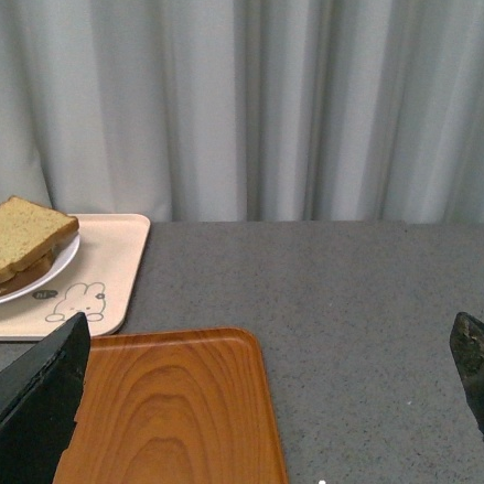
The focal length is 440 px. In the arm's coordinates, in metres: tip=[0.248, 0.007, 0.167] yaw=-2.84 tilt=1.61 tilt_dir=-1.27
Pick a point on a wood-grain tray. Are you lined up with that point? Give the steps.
Wood-grain tray: at (176, 411)
Spot straight below the gripper: below the picture
Error right in the picture ≈ -0.061 m
Error up in the picture ≈ 0.200 m
Picture right, in the arm's axes = (cos(yaw), sin(yaw)) = (cos(-2.84), sin(-2.84)) = (-0.955, -0.297)
Picture up, in the arm's axes = (-sin(yaw), cos(yaw)) = (0.297, -0.955)
Move = error right · picture right + error up · picture up = -0.061 · (-0.955, -0.297) + 0.200 · (0.297, -0.955) = (0.118, -0.173) m
Goal = tip + move = (0.248, 0.007) + (0.118, -0.173) = (0.366, -0.166) m
Distance to move = √(0.118² + (-0.173)²) = 0.209 m
Lined up (within 0.02 m)? 0.209 ≥ 0.02, so no
